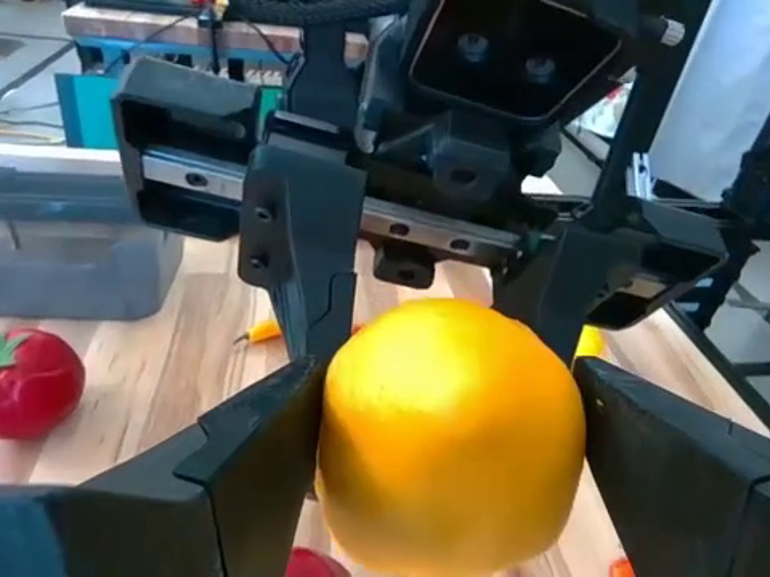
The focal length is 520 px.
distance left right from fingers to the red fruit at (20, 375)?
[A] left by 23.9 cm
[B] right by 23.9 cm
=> [A] left by 23.9 cm
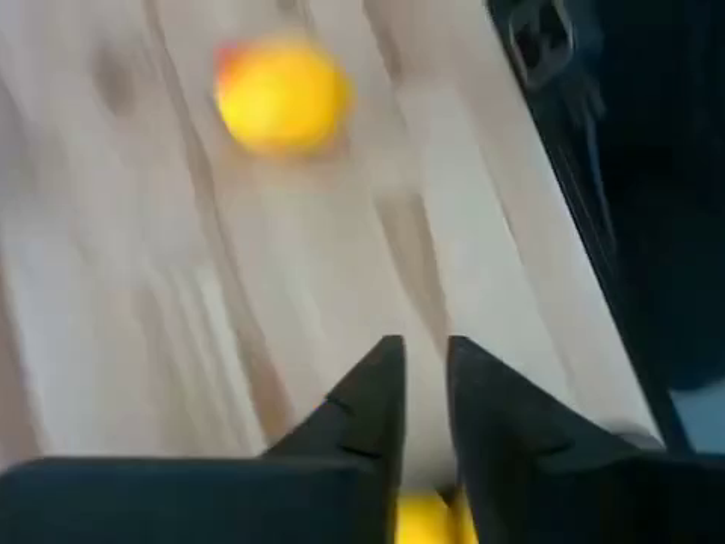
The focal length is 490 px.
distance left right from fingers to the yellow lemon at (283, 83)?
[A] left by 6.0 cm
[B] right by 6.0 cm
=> [A] left by 6.0 cm
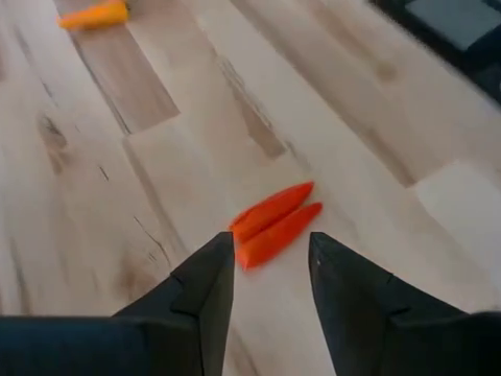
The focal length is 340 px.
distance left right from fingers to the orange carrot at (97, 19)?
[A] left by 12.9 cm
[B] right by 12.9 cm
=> [A] left by 12.9 cm
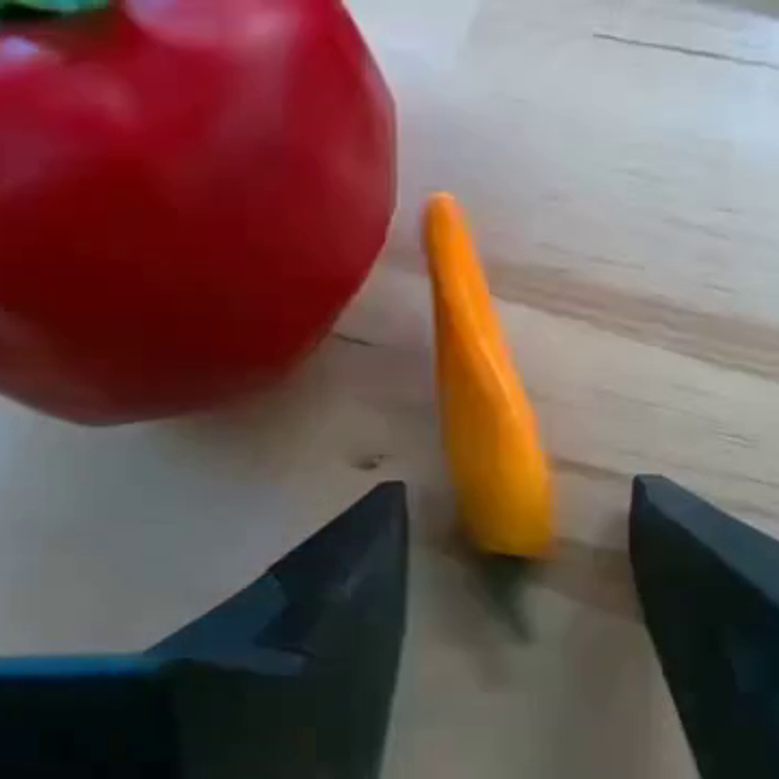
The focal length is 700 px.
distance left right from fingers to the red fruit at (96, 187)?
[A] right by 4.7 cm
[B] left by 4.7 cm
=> [B] left by 4.7 cm
